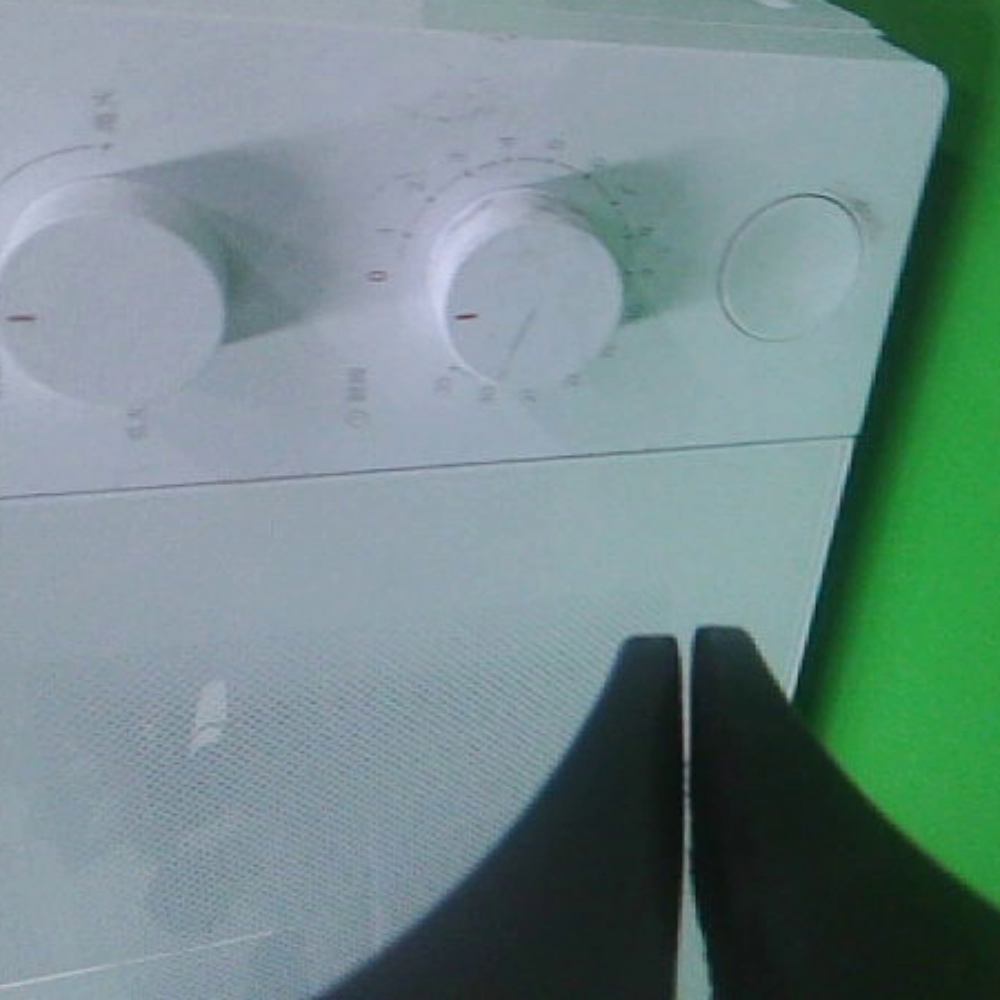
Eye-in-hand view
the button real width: 3.5 centimetres
